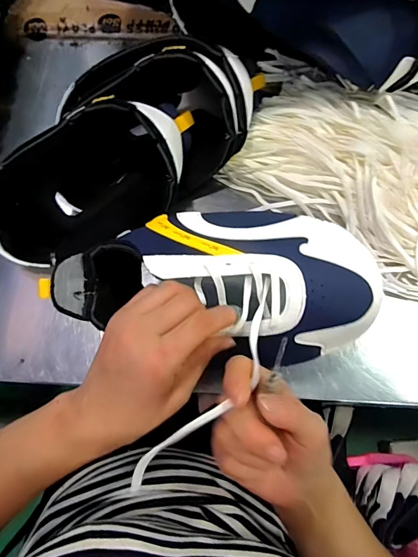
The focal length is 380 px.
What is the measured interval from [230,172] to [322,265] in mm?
233

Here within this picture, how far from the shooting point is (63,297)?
30.6 centimetres

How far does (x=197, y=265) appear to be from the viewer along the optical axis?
0.284 metres

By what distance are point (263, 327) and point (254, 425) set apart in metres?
0.082

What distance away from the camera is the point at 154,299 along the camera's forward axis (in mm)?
266

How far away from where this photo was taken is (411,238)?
0.409m

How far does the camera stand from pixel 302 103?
47.6 cm

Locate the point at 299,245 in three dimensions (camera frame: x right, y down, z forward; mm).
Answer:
(72, -26, 299)

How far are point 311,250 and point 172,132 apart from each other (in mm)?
206

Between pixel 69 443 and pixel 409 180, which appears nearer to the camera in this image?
pixel 69 443

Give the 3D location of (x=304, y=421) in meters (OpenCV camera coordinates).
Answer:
(0.061, 0.091, 0.239)

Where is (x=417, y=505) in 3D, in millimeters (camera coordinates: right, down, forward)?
(453, 495, 807)

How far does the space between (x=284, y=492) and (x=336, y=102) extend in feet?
1.412

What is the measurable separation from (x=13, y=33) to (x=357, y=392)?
0.685 metres

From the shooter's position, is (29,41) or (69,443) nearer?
(69,443)

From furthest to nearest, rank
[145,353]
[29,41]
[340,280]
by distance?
1. [29,41]
2. [340,280]
3. [145,353]

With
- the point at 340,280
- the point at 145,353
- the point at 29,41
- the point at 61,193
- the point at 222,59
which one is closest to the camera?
the point at 145,353

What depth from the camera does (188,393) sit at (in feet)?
0.893

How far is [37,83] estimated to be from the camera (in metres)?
0.553

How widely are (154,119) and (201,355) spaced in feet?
0.784

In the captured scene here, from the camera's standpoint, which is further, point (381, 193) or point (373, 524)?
point (373, 524)

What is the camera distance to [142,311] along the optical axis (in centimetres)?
26.1

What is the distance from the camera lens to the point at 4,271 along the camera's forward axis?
45.5cm
